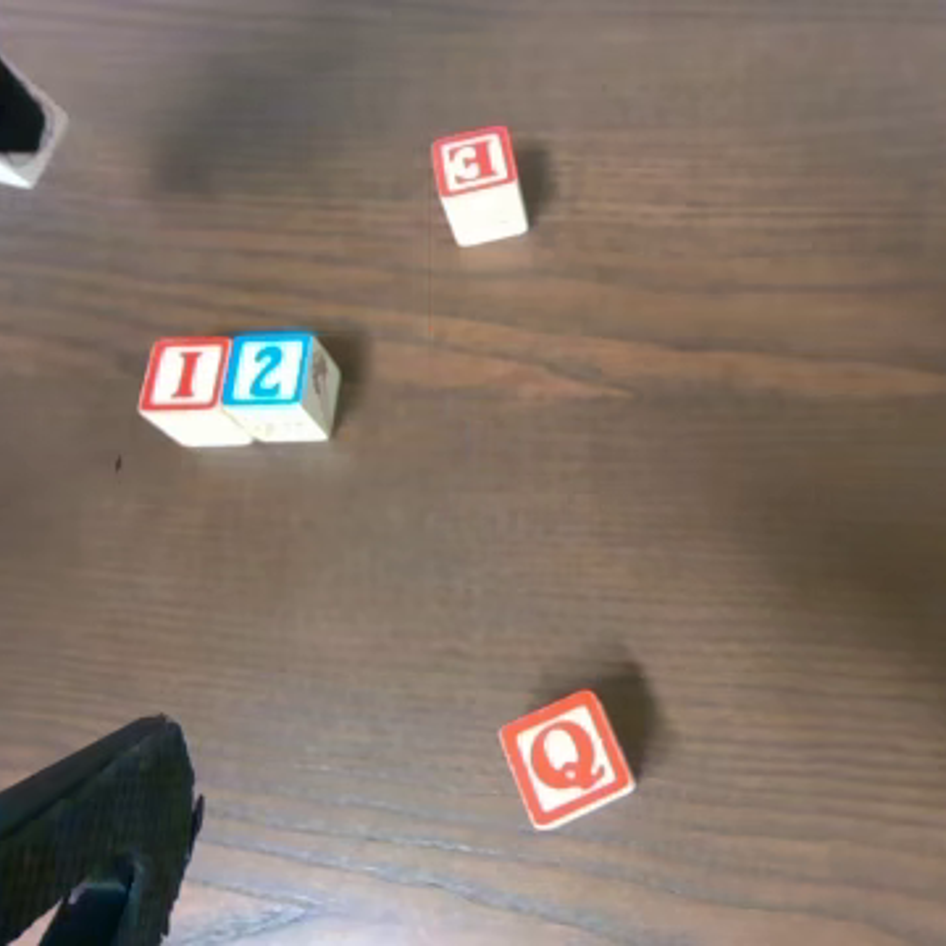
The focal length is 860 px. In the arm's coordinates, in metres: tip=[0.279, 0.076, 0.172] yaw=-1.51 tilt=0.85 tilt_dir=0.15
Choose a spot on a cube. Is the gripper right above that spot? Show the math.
Cube: pixel (282, 371)
Where the gripper would land: (654, 826)
Error right in the picture ≈ -0.125 m
Error up in the picture ≈ 0.146 m
Picture right, in the arm's axes = (cos(yaw), sin(yaw)) = (cos(-1.51), sin(-1.51)) = (0.061, -0.998)
Picture up, in the arm's axes = (-sin(yaw), cos(yaw)) = (0.998, 0.061)
Move = error right × picture right + error up × picture up = -0.125 × (0.061, -0.998) + 0.146 × (0.998, 0.061) = (0.138, 0.134) m
Target = tip + move = (0.279, 0.076) + (0.138, 0.134) = (0.417, 0.210) m
Length of the move = √(0.138² + 0.134²) = 0.192 m
Lined up (within 0.02 m)? 0.192 ≥ 0.02, so no
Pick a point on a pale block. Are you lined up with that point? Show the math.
Pale block: pixel (185, 411)
Where the gripper would land: (654, 826)
Error right in the picture ≈ -0.159 m
Error up in the picture ≈ 0.132 m
Picture right, in the arm's axes = (cos(yaw), sin(yaw)) = (cos(-1.51), sin(-1.51)) = (0.061, -0.998)
Picture up, in the arm's axes = (-sin(yaw), cos(yaw)) = (0.998, 0.061)
Move = error right × picture right + error up × picture up = -0.159 × (0.061, -0.998) + 0.132 × (0.998, 0.061) = (0.122, 0.167) m
Target = tip + move = (0.279, 0.076) + (0.122, 0.167) = (0.401, 0.243) m
Length of the move = √(0.122² + 0.167²) = 0.207 m
Lined up (within 0.02 m)? 0.207 ≥ 0.02, so no
